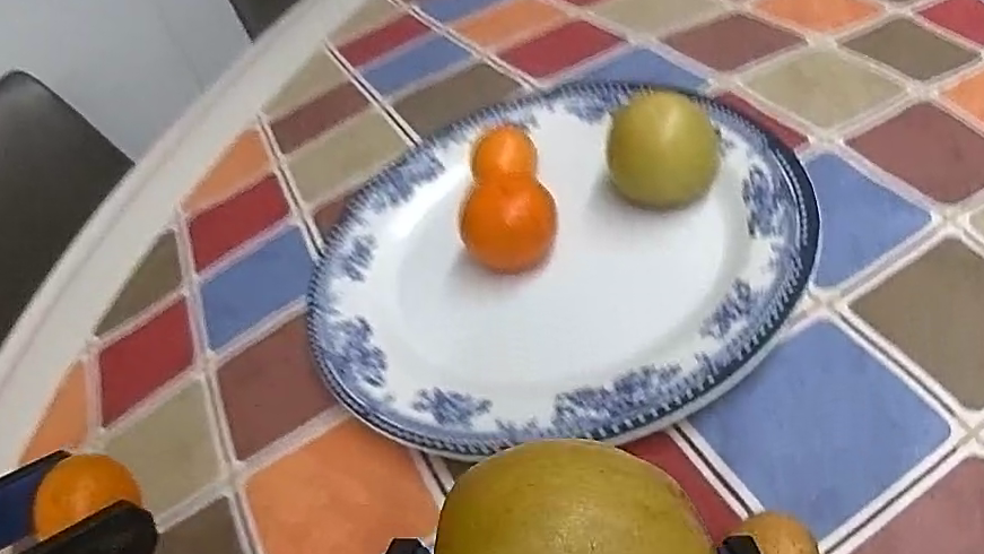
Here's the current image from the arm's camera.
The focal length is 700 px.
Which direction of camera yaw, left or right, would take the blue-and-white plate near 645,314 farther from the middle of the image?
left
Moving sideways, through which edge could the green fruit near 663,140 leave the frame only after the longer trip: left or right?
left
